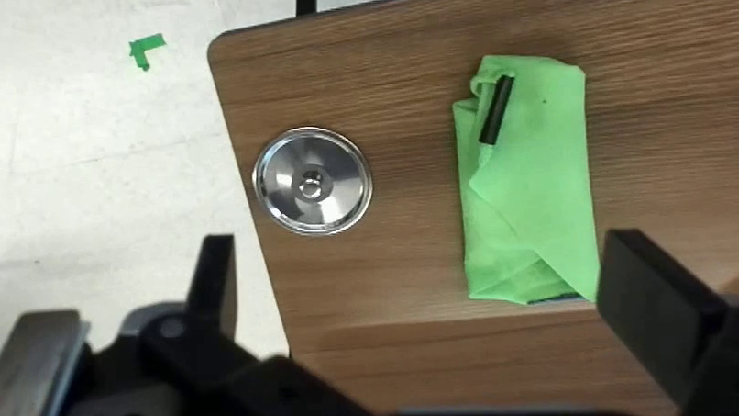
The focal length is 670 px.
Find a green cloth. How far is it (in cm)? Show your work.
Location: (537, 191)
Endpoints: (458, 185), (589, 175)
Apparent size = sqrt((589 - 458)**2 + (185 - 175)**2) = 131 px
Real size ~ 9.7 cm
Distance = focal length * real size / apparent size = 670 * 9.7 / 131 = 49.6 cm
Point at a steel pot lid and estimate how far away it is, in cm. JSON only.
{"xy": [312, 181], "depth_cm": 56.8}
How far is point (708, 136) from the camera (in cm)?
49.6
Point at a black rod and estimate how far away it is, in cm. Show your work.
Location: (495, 109)
Endpoints: (486, 143), (507, 75)
Apparent size = sqrt((507 - 486)**2 + (143 - 75)**2) = 71 px
Real size ~ 5.2 cm
Distance = focal length * real size / apparent size = 670 * 5.2 / 71 = 49.1 cm
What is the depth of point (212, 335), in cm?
11.1
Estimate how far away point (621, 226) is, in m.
0.537
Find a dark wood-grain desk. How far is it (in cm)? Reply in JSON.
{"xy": [399, 72], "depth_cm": 52.2}
